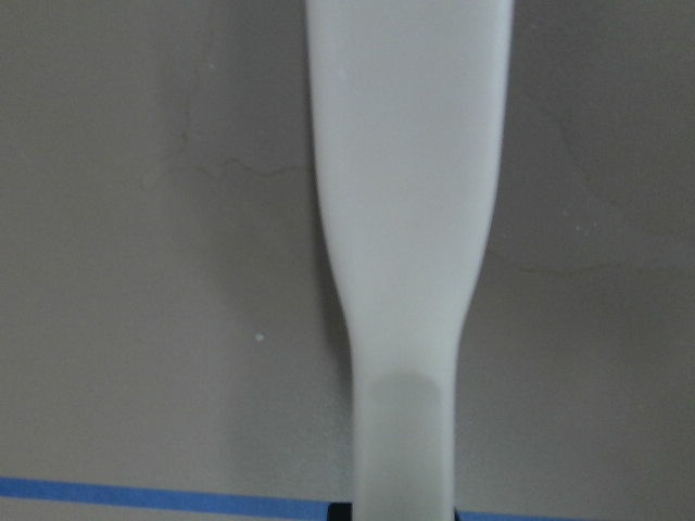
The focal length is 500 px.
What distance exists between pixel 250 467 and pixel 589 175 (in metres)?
0.17

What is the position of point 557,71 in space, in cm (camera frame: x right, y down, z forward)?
(6.9, -6.2, 16.6)

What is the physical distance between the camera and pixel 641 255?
7.13 inches

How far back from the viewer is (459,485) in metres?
0.21

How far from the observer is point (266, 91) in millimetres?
172

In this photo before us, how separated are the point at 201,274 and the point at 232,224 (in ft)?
0.08

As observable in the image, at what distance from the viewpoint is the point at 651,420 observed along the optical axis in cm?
19.8

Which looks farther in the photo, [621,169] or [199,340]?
[199,340]

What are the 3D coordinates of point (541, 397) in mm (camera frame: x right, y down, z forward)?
(76, 55, 197)

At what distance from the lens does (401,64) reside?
5.49 inches

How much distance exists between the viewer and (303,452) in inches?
8.20

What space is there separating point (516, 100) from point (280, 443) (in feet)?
0.52

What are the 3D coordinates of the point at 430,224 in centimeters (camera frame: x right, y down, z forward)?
(2.4, -1.0, 14.6)

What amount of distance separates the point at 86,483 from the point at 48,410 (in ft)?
0.12

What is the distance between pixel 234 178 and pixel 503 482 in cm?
16.3

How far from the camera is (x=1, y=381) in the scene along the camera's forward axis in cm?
20.6

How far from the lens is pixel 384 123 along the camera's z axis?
14.2cm

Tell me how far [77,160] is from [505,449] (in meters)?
0.20

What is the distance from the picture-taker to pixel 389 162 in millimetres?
143

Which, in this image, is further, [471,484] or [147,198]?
[471,484]
